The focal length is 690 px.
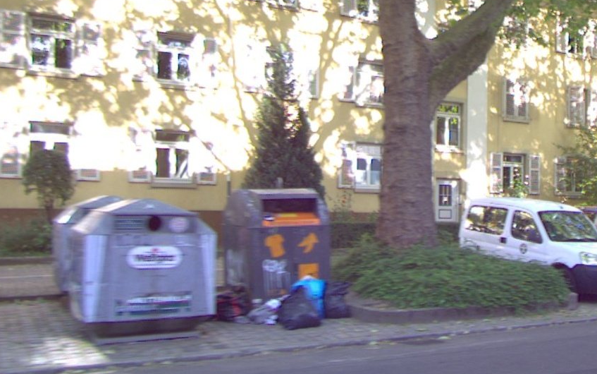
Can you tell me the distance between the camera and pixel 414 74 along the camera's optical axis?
11821 mm

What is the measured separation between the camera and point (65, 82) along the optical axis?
69.4 feet

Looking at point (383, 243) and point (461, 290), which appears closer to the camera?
point (461, 290)

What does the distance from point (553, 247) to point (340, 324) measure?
481 centimetres

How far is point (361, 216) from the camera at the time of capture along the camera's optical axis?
81.0 ft

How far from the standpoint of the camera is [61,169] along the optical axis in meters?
18.5

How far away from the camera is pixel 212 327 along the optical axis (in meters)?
9.22

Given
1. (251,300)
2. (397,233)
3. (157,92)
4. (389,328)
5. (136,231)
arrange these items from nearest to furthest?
(136,231) < (389,328) < (251,300) < (397,233) < (157,92)

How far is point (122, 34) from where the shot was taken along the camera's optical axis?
21765 millimetres

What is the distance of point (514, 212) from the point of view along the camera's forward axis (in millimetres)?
15093

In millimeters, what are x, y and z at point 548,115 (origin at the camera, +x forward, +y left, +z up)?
(28318, -10575, 2915)

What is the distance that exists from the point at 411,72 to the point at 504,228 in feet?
11.8

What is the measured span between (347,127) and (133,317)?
16913 mm

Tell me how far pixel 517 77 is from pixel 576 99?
297 cm

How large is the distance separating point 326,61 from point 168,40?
541 centimetres

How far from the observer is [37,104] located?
20837 mm

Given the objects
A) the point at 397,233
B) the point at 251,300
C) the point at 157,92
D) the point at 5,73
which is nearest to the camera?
the point at 251,300

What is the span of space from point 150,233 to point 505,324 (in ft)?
16.3

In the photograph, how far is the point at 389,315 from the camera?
9524mm

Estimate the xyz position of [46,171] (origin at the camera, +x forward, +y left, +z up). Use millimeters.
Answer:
(18184, 6131, 357)

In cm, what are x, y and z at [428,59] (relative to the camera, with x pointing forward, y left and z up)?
(1203, -230, 215)

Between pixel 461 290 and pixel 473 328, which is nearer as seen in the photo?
pixel 473 328

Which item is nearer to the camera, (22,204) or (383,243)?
(383,243)
